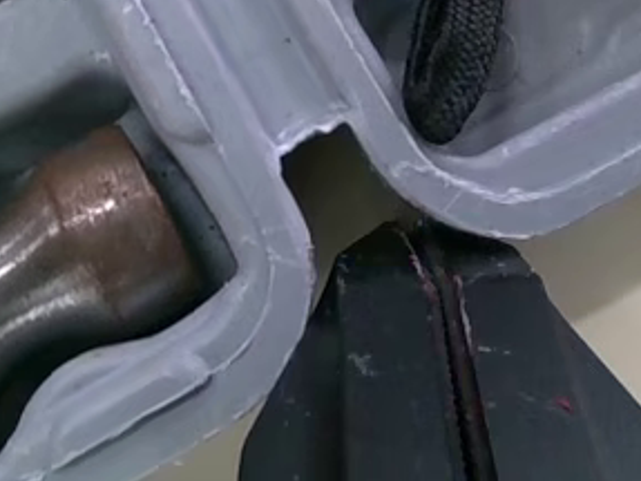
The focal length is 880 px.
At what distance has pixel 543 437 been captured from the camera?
64mm

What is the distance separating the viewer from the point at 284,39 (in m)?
0.082

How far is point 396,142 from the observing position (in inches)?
3.13

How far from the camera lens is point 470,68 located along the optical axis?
0.086 m

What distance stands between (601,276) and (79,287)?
54mm

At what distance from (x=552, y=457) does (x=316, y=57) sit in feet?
0.135

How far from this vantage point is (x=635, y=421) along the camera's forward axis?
0.215 feet

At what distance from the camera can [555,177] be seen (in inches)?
3.16

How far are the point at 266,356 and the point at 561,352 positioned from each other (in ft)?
0.084

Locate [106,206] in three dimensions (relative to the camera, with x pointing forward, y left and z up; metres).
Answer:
(0.083, 0.020, 0.003)

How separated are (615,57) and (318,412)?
0.163 feet

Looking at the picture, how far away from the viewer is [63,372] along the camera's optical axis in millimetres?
84

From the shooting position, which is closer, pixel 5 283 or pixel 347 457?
pixel 347 457

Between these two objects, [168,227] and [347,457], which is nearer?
[347,457]

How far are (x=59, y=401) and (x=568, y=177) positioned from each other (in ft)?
0.168

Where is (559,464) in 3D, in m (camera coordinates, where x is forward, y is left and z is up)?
(0.062, -0.017, -0.016)

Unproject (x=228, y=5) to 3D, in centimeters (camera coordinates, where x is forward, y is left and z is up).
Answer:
(8.2, 0.9, 2.2)

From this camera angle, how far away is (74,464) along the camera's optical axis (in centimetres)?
8.0

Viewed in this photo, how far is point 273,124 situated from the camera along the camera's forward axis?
8.0cm
